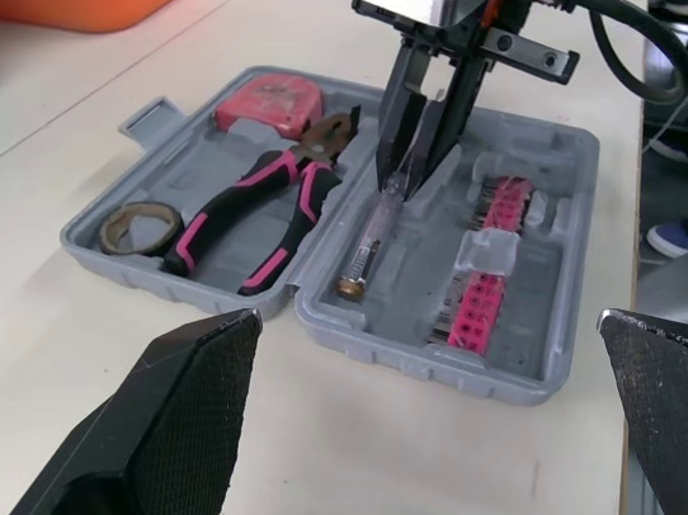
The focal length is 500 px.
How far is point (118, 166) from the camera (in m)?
0.301
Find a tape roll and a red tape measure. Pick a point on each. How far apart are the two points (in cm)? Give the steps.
Tape roll: pixel (138, 225), depth ~ 25.7 cm
Red tape measure: pixel (271, 100), depth ~ 32.2 cm
Difference across the image ~ 10.3 cm
Depth difference = 32.2 - 25.7 = 6.5 cm
Straight-line distance = sqrt(difference across the image**2 + depth difference**2) = sqrt(10.3**2 + 6.5**2) = 12.2 cm
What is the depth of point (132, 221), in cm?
25.9
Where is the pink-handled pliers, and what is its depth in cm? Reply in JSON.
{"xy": [311, 197], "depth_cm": 26.7}
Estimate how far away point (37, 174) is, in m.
0.293
